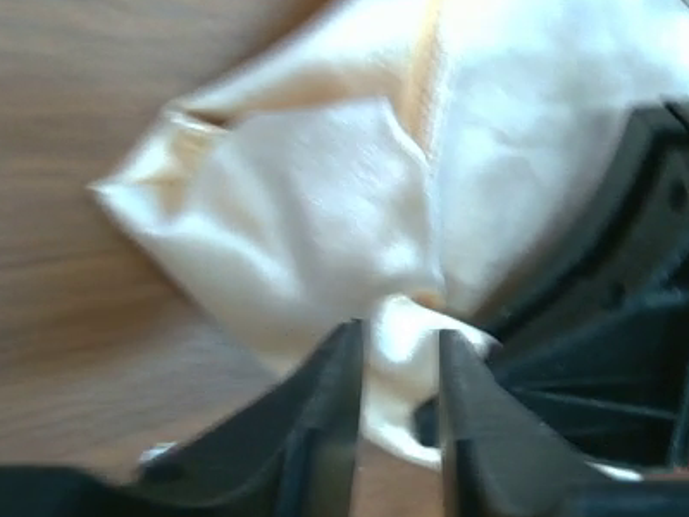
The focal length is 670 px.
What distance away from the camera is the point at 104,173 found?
0.182 meters

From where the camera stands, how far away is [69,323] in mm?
188

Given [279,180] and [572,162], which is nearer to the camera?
[279,180]

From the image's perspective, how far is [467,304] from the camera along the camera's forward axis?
0.236m

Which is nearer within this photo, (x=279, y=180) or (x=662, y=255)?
(x=662, y=255)

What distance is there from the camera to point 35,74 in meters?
0.171

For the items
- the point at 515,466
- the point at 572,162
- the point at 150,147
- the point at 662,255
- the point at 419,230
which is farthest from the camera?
the point at 572,162

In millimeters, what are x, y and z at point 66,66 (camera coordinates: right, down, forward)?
(-68, -47, 173)

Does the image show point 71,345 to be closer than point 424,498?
Yes

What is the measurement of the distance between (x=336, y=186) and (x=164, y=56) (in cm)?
5.7

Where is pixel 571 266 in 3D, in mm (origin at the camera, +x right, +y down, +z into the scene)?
(70, 2, 201)

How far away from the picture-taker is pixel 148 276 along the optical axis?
193 millimetres

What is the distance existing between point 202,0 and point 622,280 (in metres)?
0.135

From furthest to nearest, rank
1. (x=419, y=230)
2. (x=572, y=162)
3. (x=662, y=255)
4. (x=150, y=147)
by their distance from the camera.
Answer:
(x=572, y=162) > (x=419, y=230) > (x=150, y=147) > (x=662, y=255)

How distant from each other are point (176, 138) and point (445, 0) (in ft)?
0.298

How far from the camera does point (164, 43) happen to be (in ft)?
0.591

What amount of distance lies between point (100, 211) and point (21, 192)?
1.8cm

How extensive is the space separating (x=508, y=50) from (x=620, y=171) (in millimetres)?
58

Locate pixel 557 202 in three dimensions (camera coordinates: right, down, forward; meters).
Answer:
(0.078, -0.021, 0.240)

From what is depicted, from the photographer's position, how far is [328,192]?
19.6 centimetres

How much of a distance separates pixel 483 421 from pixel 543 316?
0.359 feet

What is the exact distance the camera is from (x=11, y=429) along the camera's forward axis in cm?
18.9

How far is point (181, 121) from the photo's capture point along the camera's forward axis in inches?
7.29
